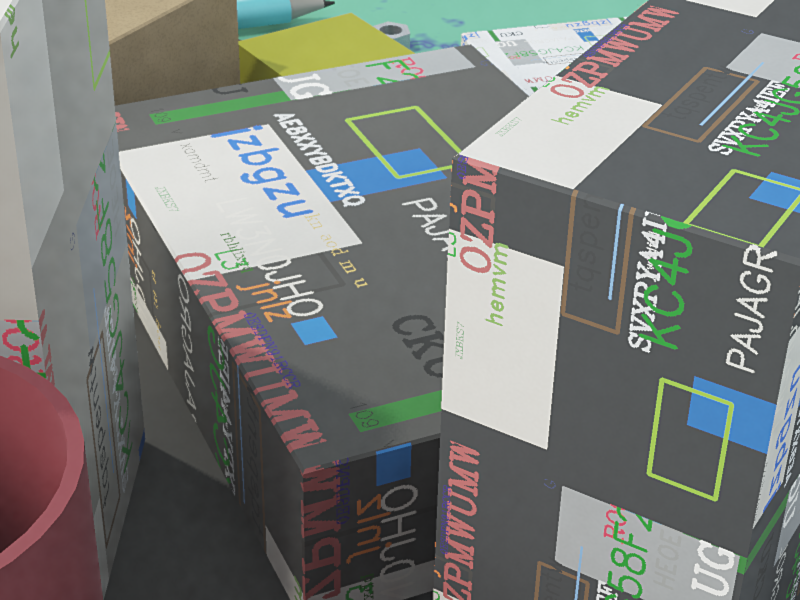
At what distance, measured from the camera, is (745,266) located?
0.242 meters

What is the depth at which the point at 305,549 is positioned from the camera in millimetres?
389

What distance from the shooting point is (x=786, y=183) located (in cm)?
25.6

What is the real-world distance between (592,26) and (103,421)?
0.311 m

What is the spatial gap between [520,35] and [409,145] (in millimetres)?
133

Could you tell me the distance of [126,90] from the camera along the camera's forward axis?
1.819 ft

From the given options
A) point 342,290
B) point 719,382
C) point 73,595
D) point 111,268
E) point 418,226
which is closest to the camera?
point 719,382

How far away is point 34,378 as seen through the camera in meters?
0.305

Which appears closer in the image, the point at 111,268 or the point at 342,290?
the point at 111,268

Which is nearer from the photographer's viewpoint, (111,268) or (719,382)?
(719,382)

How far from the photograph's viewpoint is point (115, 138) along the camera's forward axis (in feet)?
1.338

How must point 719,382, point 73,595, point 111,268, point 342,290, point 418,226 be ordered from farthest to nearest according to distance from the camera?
point 418,226
point 342,290
point 111,268
point 73,595
point 719,382

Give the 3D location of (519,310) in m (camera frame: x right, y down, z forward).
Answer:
(0.021, 0.002, 0.271)

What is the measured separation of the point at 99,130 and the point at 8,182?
0.077 m

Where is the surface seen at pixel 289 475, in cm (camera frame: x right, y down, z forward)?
(-2.7, 4.3, 38.7)

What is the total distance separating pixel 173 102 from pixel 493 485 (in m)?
0.277

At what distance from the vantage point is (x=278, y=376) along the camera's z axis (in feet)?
1.333

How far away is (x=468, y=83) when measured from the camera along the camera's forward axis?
0.551 m

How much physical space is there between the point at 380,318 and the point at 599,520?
15.5 centimetres

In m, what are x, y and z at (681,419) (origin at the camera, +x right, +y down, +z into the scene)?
(0.047, 0.020, 0.263)

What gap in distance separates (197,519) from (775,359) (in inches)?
9.08

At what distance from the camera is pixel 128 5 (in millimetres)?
565

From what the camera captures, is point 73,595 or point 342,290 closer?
point 73,595
